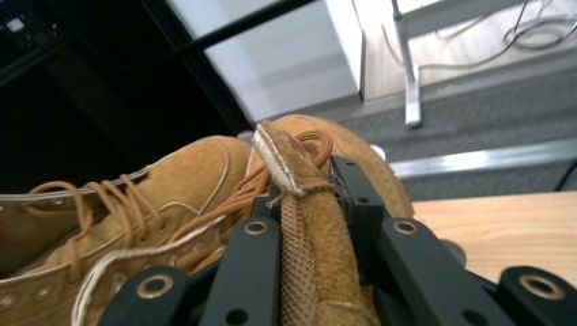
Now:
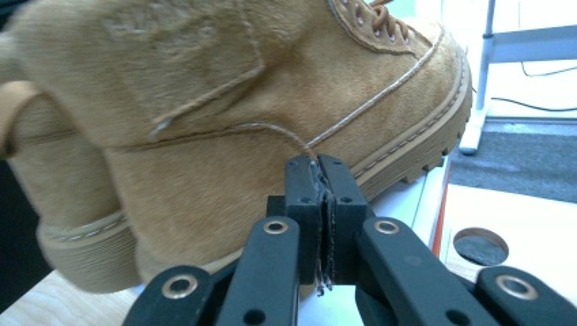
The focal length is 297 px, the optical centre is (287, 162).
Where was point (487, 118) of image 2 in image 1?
[421, 88]
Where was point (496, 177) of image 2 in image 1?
[444, 141]
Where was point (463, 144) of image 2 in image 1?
[408, 119]
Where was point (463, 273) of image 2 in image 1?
hidden
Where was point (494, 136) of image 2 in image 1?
[432, 103]
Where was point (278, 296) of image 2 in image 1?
on the gripper
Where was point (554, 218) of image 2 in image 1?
[492, 211]
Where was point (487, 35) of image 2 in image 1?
[398, 18]
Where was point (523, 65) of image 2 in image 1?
[436, 32]
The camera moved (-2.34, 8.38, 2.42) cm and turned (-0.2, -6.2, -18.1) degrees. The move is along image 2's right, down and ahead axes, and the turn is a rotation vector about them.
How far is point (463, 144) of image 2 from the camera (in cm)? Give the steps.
Match in image 1: (408, 119)
Lens distortion: small
Without the rotation = (408, 119) rotated by (0.2, 6.2, 18.1) degrees = (455, 163)
Parallax in y = 163 − 144 = 19 px
Pixels from centre = 163 − 162 = 1 px
Depth = (focal length × move down − pixels from centre × move ahead) / parallax = (297 × 8.38 − 1 × 2.42) / 19 = (2488.86 − 2.42) / 19 = 2486.44 / 19 = 130.9 cm
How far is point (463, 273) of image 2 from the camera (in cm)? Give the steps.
Match in image 1: hidden, so can't triangulate
Depth ≈ 29.6 cm
